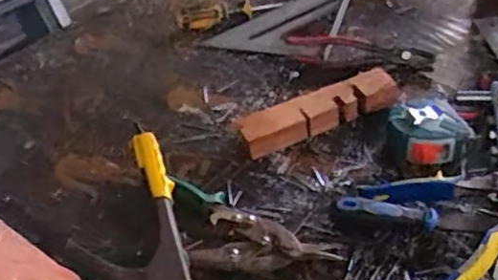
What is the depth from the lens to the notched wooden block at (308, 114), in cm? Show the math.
Opposite edges: (242, 140), (397, 83)
Physical size parallel to the image plane ~ 19.4 cm
Size in the image = sqrt((397 - 242)**2 + (140 - 83)**2) = 165 px
Focal length ~ 630 px
Depth = focal length * physical size / size in the image = 630 * 19.4 / 165 = 74.1 cm
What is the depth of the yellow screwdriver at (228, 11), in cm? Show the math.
Opposite edges: (178, 24), (281, 2)
Physical size parallel to the image plane ~ 15.1 cm
Size in the image = sqrt((281 - 178)**2 + (24 - 2)**2) = 105 px
Depth = focal length * physical size / size in the image = 630 * 15.1 / 105 = 90.6 cm
